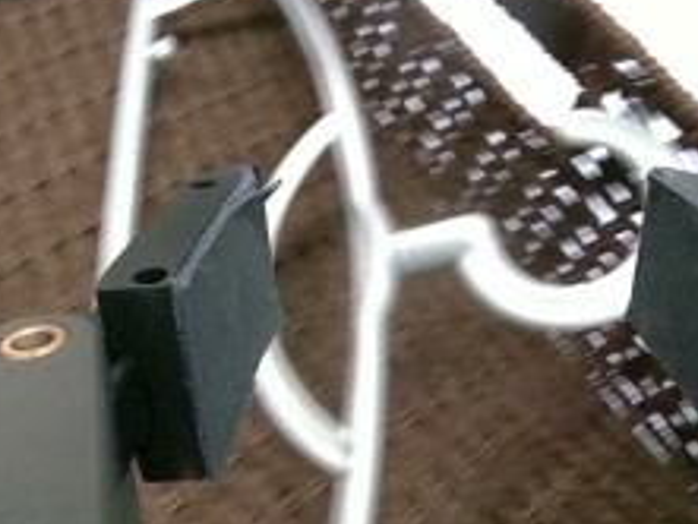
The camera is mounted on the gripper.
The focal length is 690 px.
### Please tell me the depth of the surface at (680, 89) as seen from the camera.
~172 millimeters

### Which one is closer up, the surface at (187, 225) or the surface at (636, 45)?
the surface at (187, 225)

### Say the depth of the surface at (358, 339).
~252 millimeters

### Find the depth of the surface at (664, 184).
~103 millimeters

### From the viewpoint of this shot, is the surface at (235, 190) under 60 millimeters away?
no

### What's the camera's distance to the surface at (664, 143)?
~182 millimeters

